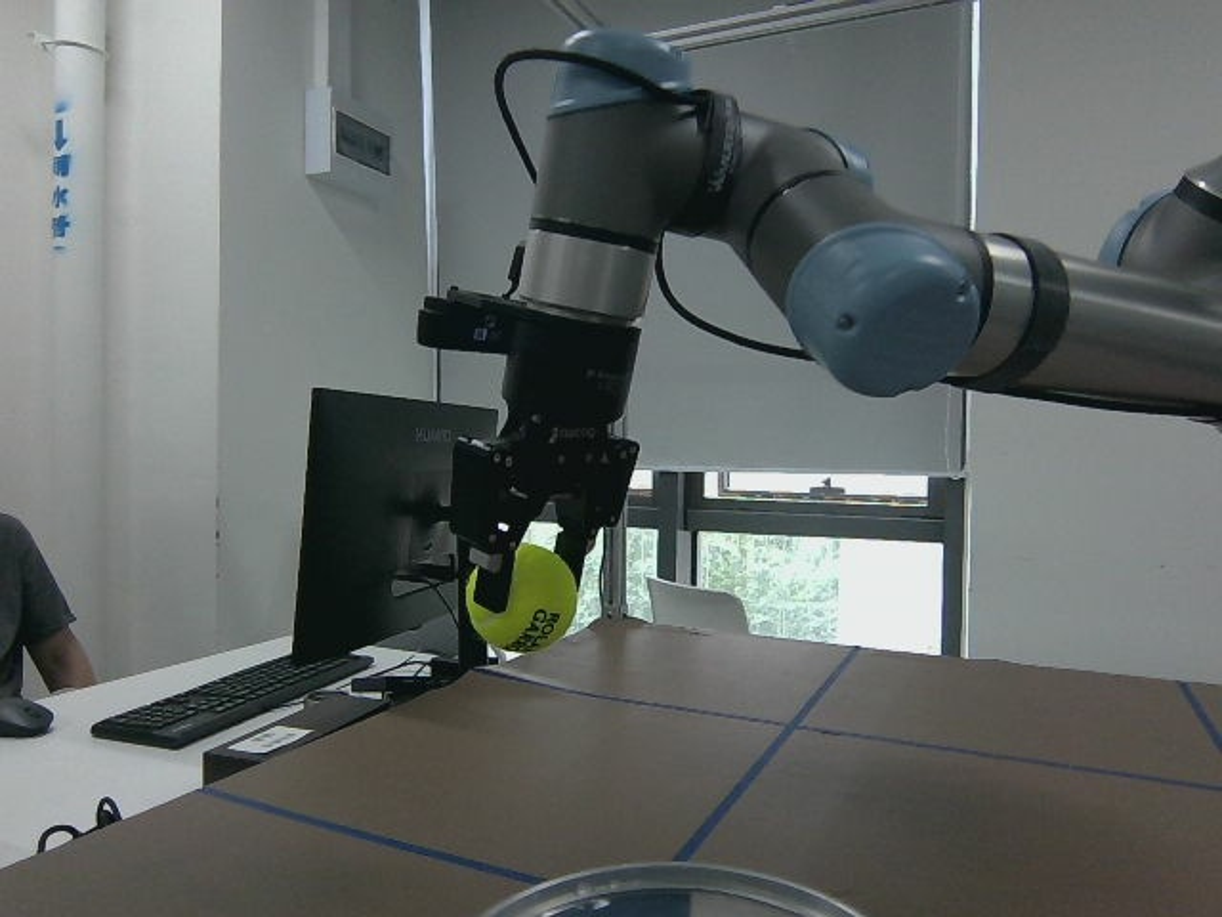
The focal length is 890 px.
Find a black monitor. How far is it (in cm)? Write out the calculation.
Location: (379, 553)
Opposite edges: (382, 642), (404, 399)
Span in pixels = sqrt((404 - 382)**2 + (642 - 399)**2) = 244 px
Physical span ~ 31.8 cm
Depth = focal length * physical span / span in pixels = 890 * 31.8 / 244 = 116.0 cm
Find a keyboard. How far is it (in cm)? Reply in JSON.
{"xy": [176, 721], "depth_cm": 114.9}
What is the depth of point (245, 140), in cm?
228.8
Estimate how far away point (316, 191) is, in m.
2.523
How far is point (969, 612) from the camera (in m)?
2.333
